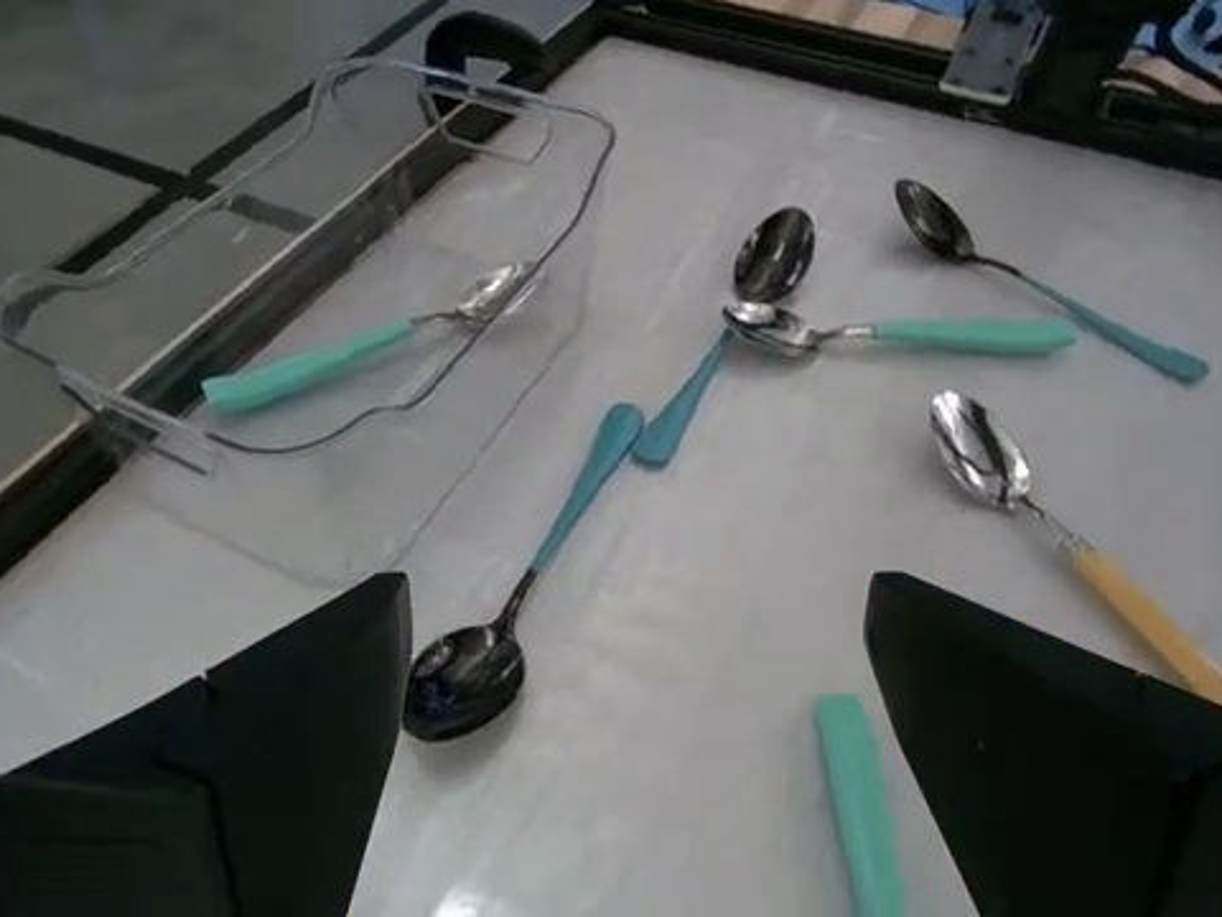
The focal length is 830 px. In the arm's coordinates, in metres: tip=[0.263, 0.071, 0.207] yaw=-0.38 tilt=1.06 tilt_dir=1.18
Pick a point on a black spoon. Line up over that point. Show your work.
Black spoon: at (464, 686)
Spot straight below the gripper: below the image
Gap right in the image ≈ -0.045 m
Gap up in the image ≈ 0.080 m
Image right, in the arm's axes = (cos(yaw), sin(yaw)) = (cos(-0.38), sin(-0.38)) = (0.929, -0.371)
Image up, in the arm's axes = (-sin(yaw), cos(yaw)) = (0.371, 0.929)
Move = gap right × image right + gap up × image up = -0.045 × (0.929, -0.371) + 0.080 × (0.371, 0.929) = (-0.012, 0.091) m
New position = tip + move = (0.263, 0.071) + (-0.012, 0.091) = (0.251, 0.162) m
Length of the move = √((-0.012)² + 0.091²) = 0.092 m
Already lined up (within 0.02 m)? 0.092 ≥ 0.02, so no
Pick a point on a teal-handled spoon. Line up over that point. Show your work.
Teal-handled spoon: at (248, 390)
Spot straight below the gripper: below the image
Gap right in the image ≈ -0.168 m
Gap up in the image ≈ 0.243 m
Image right, in the arm's axes = (cos(yaw), sin(yaw)) = (cos(-0.38), sin(-0.38)) = (0.929, -0.371)
Image up, in the arm's axes = (-sin(yaw), cos(yaw)) = (0.371, 0.929)
Move = gap right × image right + gap up × image up = -0.168 × (0.929, -0.371) + 0.243 × (0.371, 0.929) = (-0.066, 0.288) m
New position = tip + move = (0.263, 0.071) + (-0.066, 0.288) = (0.197, 0.359) m
Length of the move = √((-0.066)² + 0.288²) = 0.295 m
Already lined up (within 0.02 m)? 0.295 ≥ 0.02, so no
